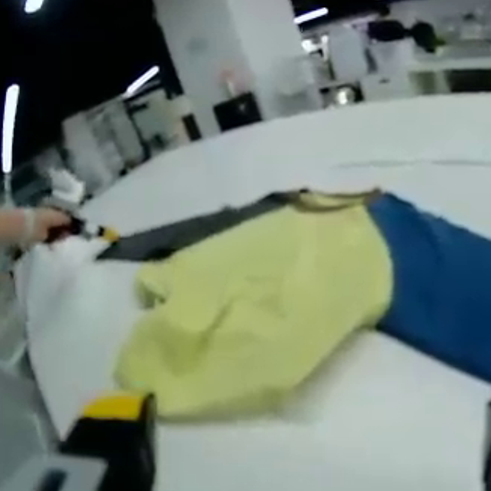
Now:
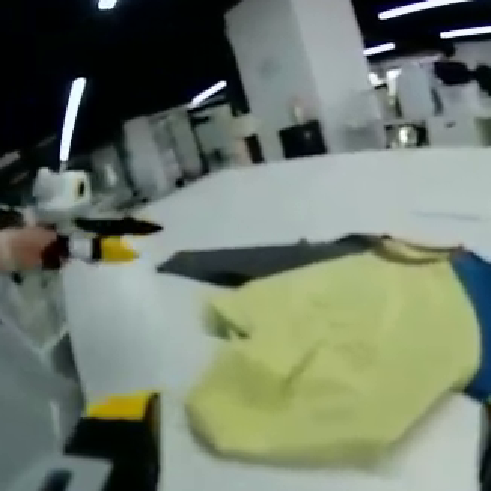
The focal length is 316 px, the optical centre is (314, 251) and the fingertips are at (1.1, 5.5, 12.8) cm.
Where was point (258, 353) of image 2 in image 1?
[175, 316]
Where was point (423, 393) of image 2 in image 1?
[332, 334]
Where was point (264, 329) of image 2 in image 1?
[180, 292]
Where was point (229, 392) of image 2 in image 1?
[151, 357]
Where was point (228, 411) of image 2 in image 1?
[152, 375]
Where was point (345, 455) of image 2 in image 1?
[255, 402]
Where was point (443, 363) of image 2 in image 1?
[353, 303]
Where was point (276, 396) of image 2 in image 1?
[193, 355]
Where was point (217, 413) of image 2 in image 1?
[142, 378]
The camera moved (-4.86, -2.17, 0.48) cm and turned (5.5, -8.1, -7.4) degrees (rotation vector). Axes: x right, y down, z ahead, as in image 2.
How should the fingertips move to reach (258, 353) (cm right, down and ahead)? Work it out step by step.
Match in image 1: (175, 316)
Lens distortion: too large to triangulate
Estimated depth ≈ 25.9 cm
Right of the camera ≈ -4.9 cm
Down from the camera ≈ 8.7 cm
Offset = (right, down, depth) - fingertips = (-4.9, 8.7, 25.9) - (1.1, 5.5, 12.8) = (-6.0, 3.2, 13.1) cm
Between the fingers? no
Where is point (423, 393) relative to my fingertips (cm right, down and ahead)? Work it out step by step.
Match in image 1: (332, 334)
Lens distortion: too large to triangulate
Estimated depth ≈ 20.6 cm
Right of the camera ≈ 8.0 cm
Down from the camera ≈ 10.4 cm
Offset = (right, down, depth) - fingertips = (8.0, 10.4, 20.6) - (1.1, 5.5, 12.8) = (6.9, 4.9, 7.8) cm
Between the fingers? no
